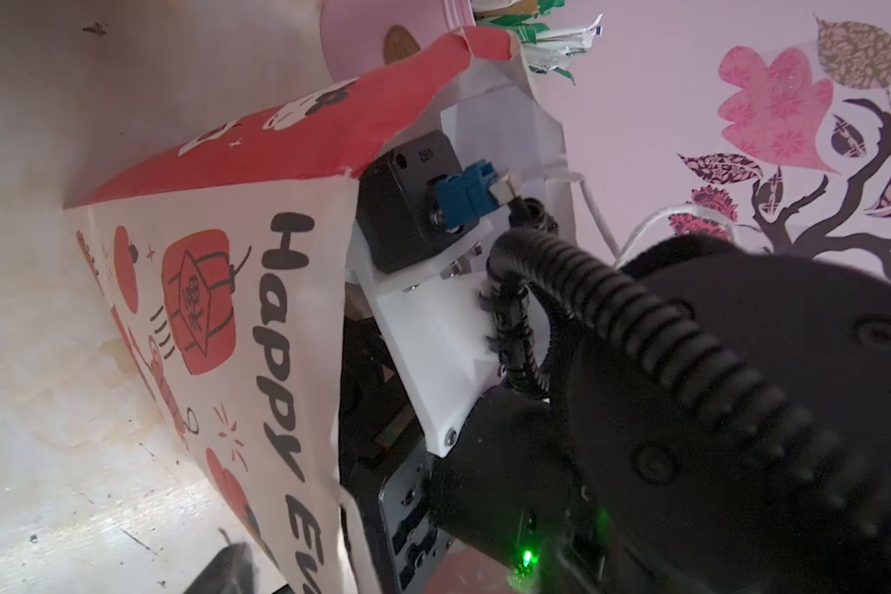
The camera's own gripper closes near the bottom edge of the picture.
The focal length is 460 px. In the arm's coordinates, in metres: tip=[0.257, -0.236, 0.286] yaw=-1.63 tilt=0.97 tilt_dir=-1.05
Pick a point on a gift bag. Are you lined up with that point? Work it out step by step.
Gift bag: pixel (216, 232)
Spot straight below the gripper: (16, 406)
Offset right in the image ~ 0.006 m
Offset up in the image ~ 0.073 m
Image right, in the arm's axes = (cos(yaw), sin(yaw)) = (cos(-1.63), sin(-1.63)) = (-0.059, -0.998)
Image up, in the arm's axes = (-sin(yaw), cos(yaw)) = (0.998, -0.059)
Move = offset right * image right + offset up * image up = 0.006 * (-0.059, -0.998) + 0.073 * (0.998, -0.059) = (0.073, -0.010) m
Goal = tip + move = (0.257, -0.236) + (0.073, -0.010) = (0.330, -0.246) m
Length of the move = sqrt(0.073**2 + (-0.010)**2) = 0.074 m
Lined up (within 0.02 m)? 0.074 >= 0.02, so no
